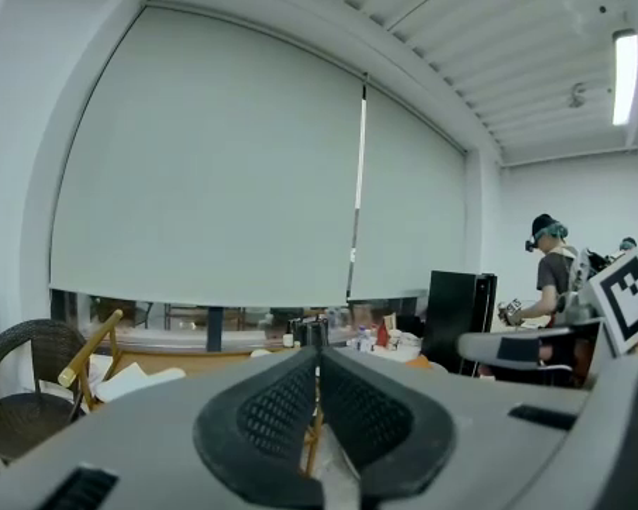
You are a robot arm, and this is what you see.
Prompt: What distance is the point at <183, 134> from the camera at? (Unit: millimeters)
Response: 897 millimeters.

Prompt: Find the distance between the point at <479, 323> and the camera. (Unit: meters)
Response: 1.513 meters.

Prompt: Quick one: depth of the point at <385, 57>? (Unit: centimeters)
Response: 132.8 centimeters.

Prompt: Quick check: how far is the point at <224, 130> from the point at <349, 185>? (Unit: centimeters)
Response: 87.7 centimeters.

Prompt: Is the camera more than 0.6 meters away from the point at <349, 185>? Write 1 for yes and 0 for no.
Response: 1

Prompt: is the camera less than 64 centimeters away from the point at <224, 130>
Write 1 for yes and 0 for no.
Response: 0

